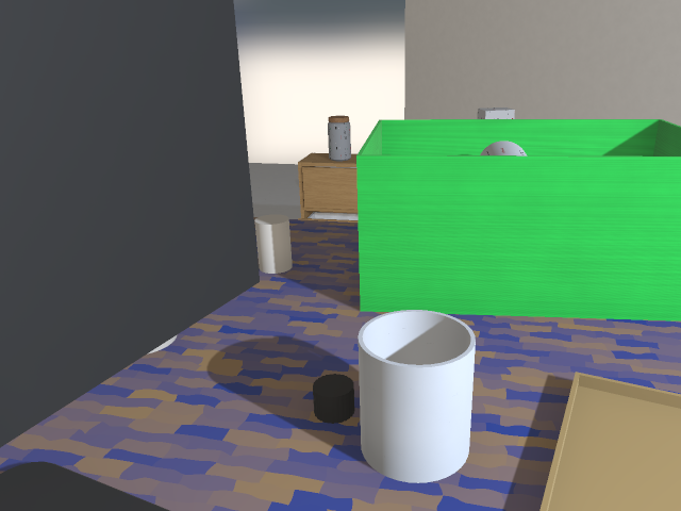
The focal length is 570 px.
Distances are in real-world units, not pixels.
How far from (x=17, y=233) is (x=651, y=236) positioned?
20.81 inches

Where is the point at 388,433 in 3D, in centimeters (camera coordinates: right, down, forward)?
(3.2, 11.7, 37.0)

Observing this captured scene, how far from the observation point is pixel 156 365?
0.53 m

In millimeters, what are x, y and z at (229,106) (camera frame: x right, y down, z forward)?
(-80, -107, 414)

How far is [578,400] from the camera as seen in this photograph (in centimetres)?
44.7

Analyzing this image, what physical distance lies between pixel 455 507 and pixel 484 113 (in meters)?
1.51

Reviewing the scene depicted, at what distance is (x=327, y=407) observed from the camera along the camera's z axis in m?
0.44

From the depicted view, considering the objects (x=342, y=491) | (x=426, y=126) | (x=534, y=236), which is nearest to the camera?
(x=342, y=491)

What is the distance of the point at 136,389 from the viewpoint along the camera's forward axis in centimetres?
49.8

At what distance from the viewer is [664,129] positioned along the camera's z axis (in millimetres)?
718

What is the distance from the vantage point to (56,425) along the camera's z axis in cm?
45.6

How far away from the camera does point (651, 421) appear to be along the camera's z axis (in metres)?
0.42

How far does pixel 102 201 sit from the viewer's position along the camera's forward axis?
32.9 cm

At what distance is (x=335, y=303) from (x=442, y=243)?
0.466 feet

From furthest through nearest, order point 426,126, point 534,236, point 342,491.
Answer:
point 426,126, point 534,236, point 342,491

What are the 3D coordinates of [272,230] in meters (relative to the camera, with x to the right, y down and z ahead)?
(-0.083, -0.031, 0.707)

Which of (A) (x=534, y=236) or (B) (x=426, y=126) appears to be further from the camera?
(B) (x=426, y=126)

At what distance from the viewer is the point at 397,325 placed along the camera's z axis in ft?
1.37

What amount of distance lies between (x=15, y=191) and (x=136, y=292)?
0.10 m

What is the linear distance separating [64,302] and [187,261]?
3.75 inches

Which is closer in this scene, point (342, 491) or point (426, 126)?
point (342, 491)

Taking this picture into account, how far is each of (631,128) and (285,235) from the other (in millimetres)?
485
